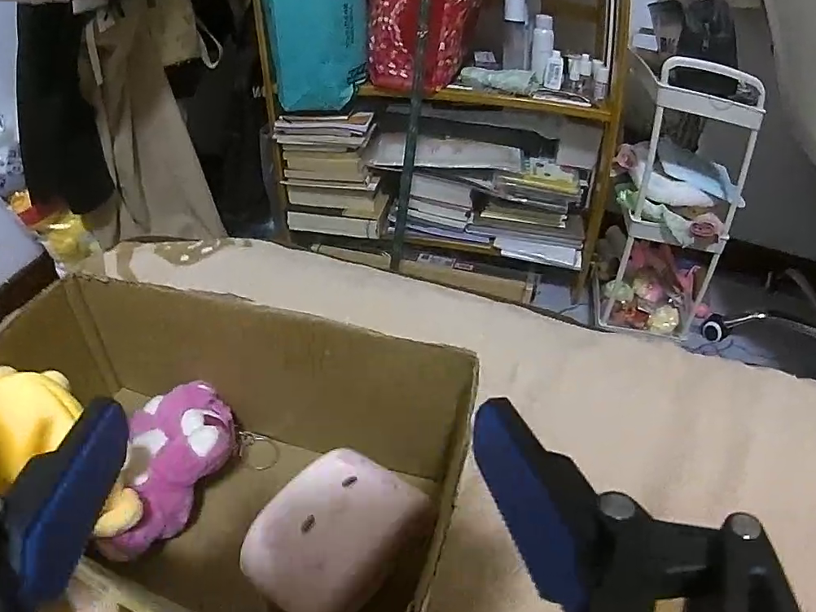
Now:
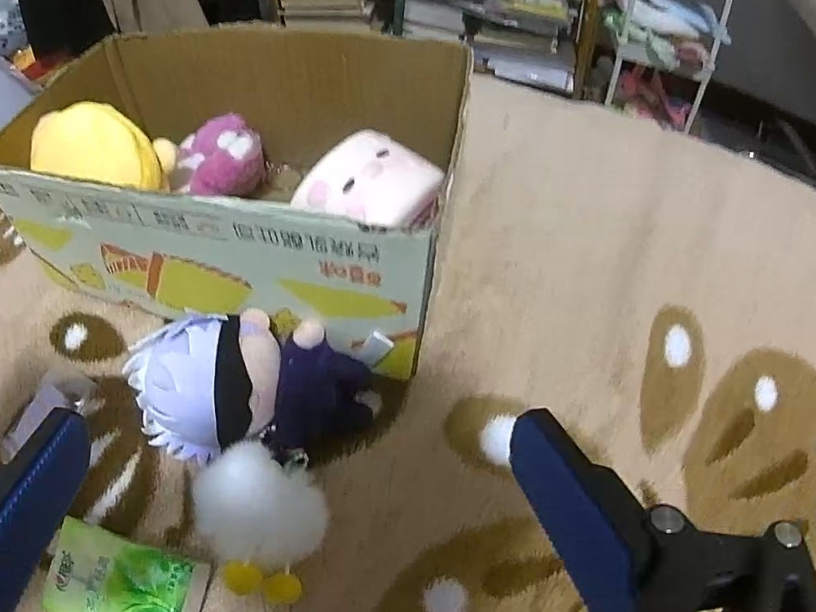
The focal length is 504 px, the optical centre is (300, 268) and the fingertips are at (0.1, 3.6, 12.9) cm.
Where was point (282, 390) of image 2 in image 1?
out of view
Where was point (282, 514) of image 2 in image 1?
out of view
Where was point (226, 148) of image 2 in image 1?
[190, 438]
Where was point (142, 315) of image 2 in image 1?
[97, 593]
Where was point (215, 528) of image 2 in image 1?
out of view
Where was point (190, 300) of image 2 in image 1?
[147, 605]
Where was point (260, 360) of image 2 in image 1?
out of view
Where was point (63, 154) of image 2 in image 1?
[1, 438]
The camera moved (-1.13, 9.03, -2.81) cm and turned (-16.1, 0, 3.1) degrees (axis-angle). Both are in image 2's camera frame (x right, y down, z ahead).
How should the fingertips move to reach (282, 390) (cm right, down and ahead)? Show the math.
Match in image 1: out of view, so can't triangulate
Estimated depth ≈ 22.2 cm
Right of the camera = (x - centre x) × depth / focal length = (282 - 300) × 22.2 / 504 = -0.8 cm
Down from the camera = (y - centre y) × depth / focal length = (390 - 268) × 22.2 / 504 = 5.4 cm
From the fingertips = (right, down, depth) - fingertips = (-0.8, 5.4, 22.2) - (0.1, 3.6, 12.9) = (-0.9, 1.8, 9.3) cm
If I closed now, would that point be between the fingertips? no
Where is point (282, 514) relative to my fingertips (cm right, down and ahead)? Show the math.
Match in image 1: out of view, so can't triangulate
Estimated depth ≈ 18.1 cm
Right of the camera ≈ -0.7 cm
Down from the camera ≈ 9.7 cm
From the fingertips = (right, down, depth) - fingertips = (-0.7, 9.7, 18.1) - (0.1, 3.6, 12.9) = (-0.8, 6.1, 5.2) cm
If I closed now, would that point be between the fingertips? no
